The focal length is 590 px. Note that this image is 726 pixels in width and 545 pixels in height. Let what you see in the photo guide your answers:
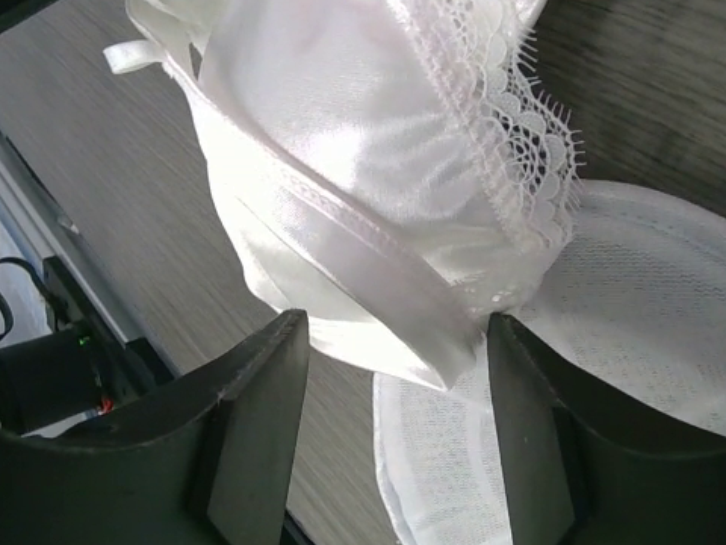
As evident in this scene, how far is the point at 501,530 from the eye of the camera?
187 mm

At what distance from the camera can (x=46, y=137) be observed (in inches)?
17.65

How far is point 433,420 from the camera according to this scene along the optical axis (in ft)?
0.64

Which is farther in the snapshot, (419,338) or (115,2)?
(115,2)

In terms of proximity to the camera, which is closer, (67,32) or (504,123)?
(504,123)

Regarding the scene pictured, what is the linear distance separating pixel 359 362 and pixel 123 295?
304 mm

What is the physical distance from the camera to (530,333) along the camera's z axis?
124 millimetres

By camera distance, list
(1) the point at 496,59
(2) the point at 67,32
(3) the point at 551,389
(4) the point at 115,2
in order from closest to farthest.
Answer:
(3) the point at 551,389 < (1) the point at 496,59 < (4) the point at 115,2 < (2) the point at 67,32

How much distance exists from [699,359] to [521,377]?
5.0 cm

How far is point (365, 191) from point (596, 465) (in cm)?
8.6

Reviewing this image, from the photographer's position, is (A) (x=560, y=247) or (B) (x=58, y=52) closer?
(A) (x=560, y=247)

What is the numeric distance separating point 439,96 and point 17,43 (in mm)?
439

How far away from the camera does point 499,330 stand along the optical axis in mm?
130

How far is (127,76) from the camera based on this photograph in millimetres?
324

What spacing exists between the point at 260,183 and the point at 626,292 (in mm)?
89

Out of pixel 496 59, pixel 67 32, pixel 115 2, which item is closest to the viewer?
pixel 496 59

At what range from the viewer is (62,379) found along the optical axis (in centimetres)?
41.8

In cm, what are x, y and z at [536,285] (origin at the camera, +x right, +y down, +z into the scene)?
(4.1, 0.3, 13.9)

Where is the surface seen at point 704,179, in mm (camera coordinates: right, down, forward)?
(76, -21, 125)

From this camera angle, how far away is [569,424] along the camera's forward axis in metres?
0.08

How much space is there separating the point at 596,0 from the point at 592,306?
0.236 ft

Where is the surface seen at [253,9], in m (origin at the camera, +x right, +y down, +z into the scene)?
(-0.026, -0.064, 0.144)

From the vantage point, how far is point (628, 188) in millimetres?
122
